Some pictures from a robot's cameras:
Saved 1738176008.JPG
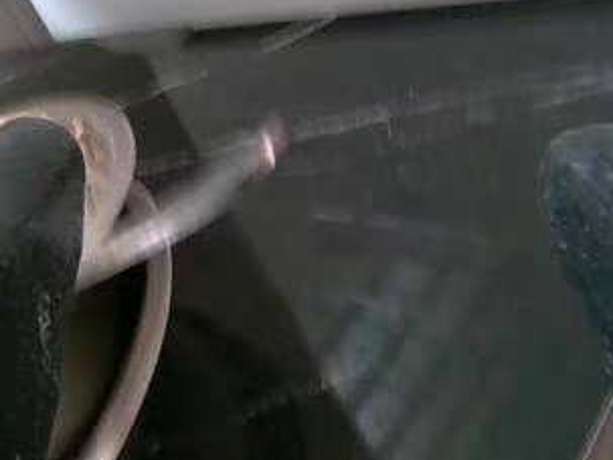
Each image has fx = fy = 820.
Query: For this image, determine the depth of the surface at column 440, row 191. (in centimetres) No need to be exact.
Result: 23 centimetres.
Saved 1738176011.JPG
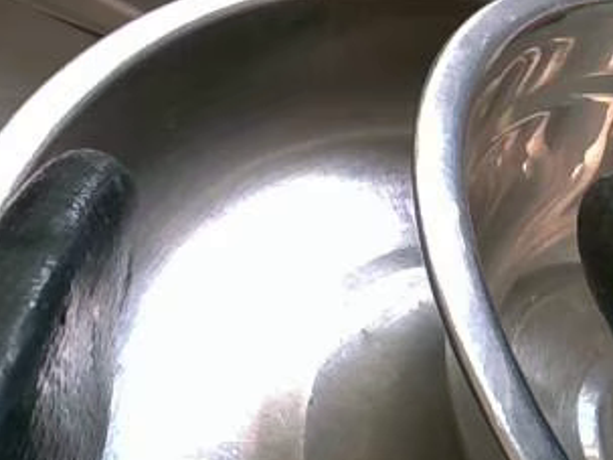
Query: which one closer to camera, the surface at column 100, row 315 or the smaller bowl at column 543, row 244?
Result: The surface at column 100, row 315.
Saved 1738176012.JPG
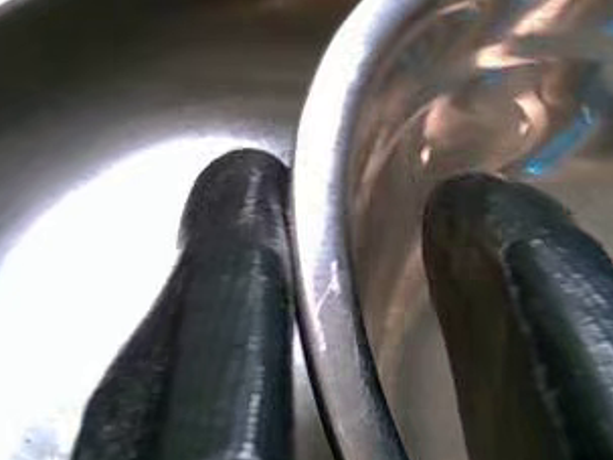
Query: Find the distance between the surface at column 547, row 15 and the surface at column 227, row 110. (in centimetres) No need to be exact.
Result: 6 centimetres.
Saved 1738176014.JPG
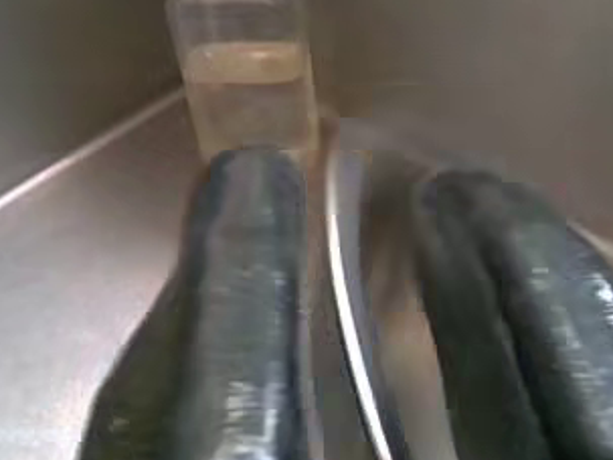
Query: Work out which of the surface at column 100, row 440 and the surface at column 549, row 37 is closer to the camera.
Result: The surface at column 100, row 440.
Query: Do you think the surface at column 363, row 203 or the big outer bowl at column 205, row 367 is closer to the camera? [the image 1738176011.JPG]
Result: The big outer bowl at column 205, row 367.
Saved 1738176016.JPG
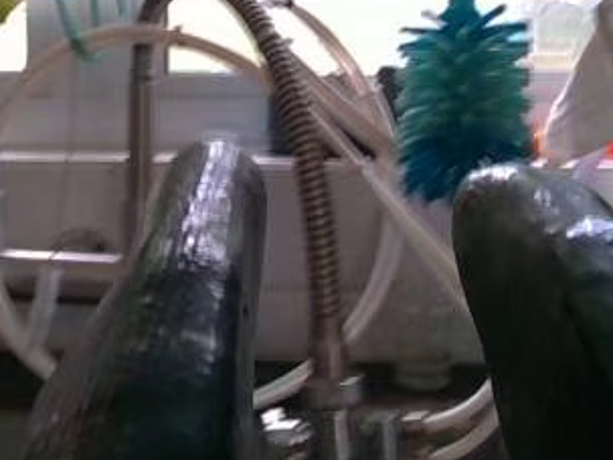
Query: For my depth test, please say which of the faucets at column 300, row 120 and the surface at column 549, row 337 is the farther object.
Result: The faucets at column 300, row 120.
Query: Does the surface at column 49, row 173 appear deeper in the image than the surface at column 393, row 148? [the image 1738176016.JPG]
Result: Yes.
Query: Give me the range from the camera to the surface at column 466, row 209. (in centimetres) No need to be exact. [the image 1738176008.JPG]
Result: 22 centimetres.
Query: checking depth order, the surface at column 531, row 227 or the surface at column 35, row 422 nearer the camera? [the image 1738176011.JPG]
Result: The surface at column 35, row 422.
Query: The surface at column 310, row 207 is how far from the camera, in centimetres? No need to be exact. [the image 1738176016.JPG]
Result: 35 centimetres.
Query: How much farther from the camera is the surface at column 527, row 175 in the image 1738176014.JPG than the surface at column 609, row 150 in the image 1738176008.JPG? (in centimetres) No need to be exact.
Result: 34 centimetres.
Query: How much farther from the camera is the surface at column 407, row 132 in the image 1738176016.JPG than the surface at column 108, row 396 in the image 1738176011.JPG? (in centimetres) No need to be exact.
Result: 27 centimetres.
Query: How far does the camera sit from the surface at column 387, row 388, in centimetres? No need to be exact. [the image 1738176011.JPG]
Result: 14 centimetres.
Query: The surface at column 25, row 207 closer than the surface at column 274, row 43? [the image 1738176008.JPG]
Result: Yes.
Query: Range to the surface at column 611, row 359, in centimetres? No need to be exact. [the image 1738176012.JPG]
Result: 6 centimetres.
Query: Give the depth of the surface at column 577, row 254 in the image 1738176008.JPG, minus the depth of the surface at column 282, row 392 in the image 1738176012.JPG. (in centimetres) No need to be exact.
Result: 3 centimetres.
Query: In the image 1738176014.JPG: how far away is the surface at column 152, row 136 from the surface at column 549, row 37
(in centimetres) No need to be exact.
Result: 26 centimetres.
